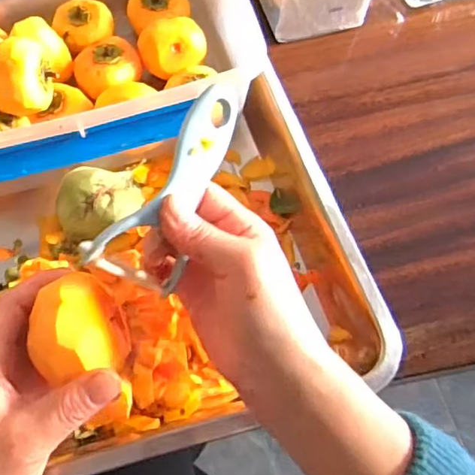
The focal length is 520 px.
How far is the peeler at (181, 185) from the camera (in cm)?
28.5
